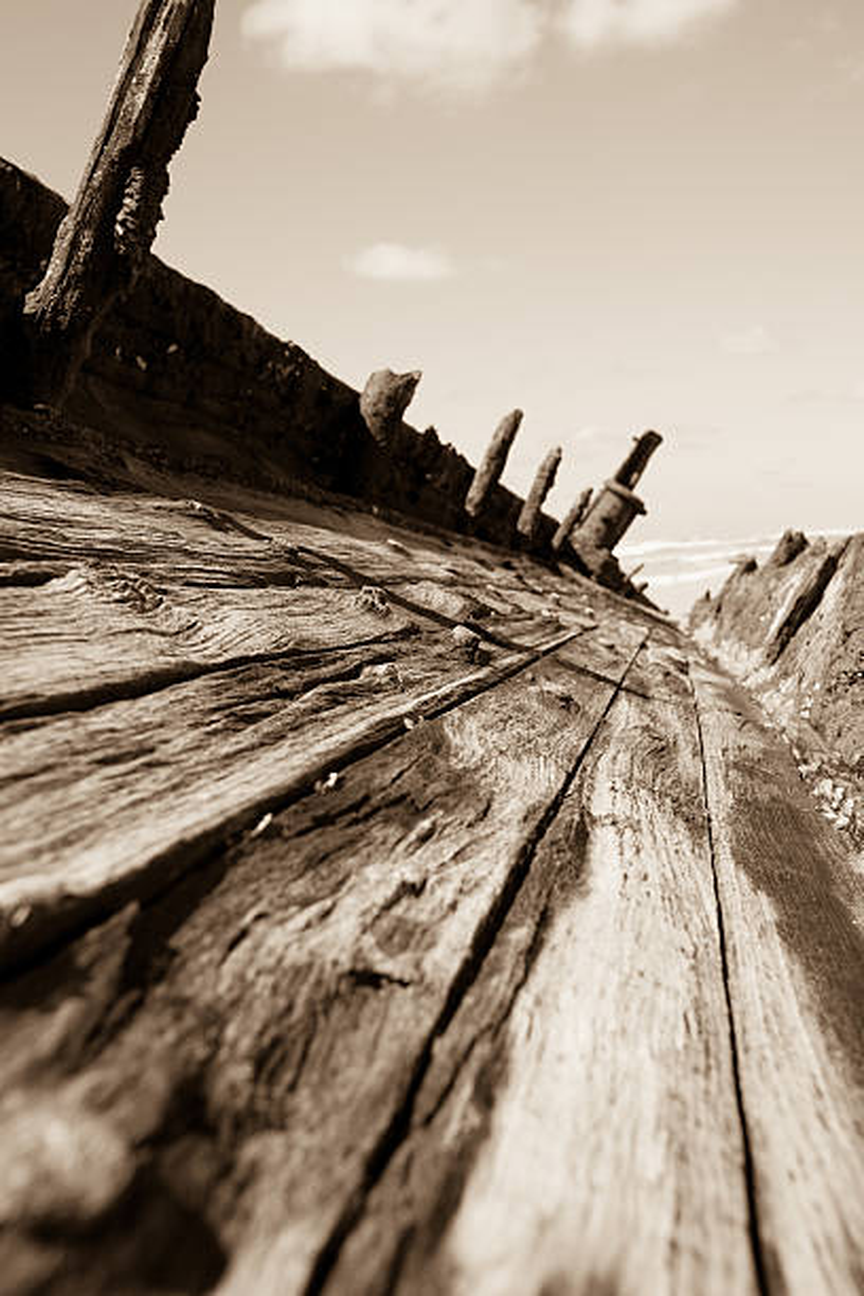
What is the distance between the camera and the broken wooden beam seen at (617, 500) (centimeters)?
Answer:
397.1 centimeters
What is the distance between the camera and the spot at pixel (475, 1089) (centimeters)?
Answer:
71.4 centimeters
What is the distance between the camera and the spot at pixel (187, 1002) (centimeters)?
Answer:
70.8 centimeters
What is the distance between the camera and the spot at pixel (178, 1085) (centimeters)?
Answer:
68.2 centimeters
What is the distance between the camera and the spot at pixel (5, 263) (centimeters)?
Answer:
142.9 centimeters
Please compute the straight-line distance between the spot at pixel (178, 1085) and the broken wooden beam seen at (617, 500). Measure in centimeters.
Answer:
358.7 centimeters
